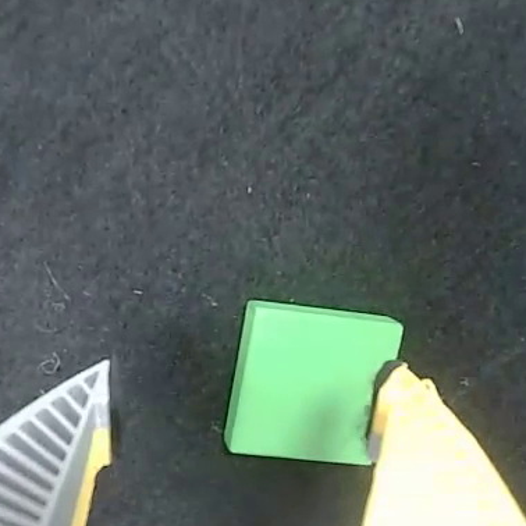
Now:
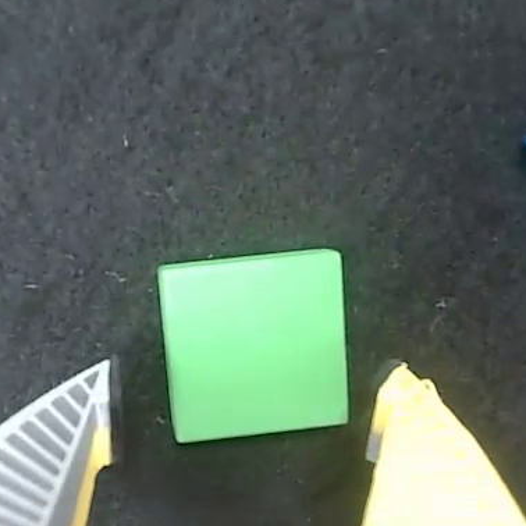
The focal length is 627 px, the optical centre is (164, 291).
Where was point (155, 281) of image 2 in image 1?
[241, 312]
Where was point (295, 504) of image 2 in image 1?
[307, 521]
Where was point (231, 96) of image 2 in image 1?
[345, 172]
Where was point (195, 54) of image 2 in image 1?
[325, 130]
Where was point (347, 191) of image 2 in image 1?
[417, 273]
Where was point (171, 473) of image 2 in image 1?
[213, 475]
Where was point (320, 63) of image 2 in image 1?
[424, 162]
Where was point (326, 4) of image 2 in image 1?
[442, 115]
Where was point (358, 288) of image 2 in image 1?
[404, 355]
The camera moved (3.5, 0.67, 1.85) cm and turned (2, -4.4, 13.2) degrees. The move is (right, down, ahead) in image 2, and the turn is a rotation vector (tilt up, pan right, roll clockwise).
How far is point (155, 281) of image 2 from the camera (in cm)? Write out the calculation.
In image 1: (241, 312)
Lens distortion: small
With the camera's turn undone = (241, 312) rotated by (-2, 4.4, -13.2) degrees = (295, 310)
Shift in x = 295 - 155 = 140 px
Pixels from centre = 295 - 164 = 131 px
Depth = (focal length · move right - pixels from centre · move ahead) / shift = (627 · 3.5 - 131 · 1.85) / 140 = (2194.5 - 242.35) / 140 = 1952.15 / 140 = 13.9 cm
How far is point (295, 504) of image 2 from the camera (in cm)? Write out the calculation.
In image 1: (307, 521)
Lens distortion: small
With the camera's turn undone = (307, 521) rotated by (-2, 4.4, -13.2) degrees = (414, 506)
Shift in x = 414 - 295 = 119 px
Pixels from centre = 414 - 164 = 250 px
Depth = (focal length · move right - pixels from centre · move ahead) / shift = (627 · 3.5 - 250 · 1.85) / 119 = (2194.5 - 462.5) / 119 = 1732 / 119 = 14.6 cm
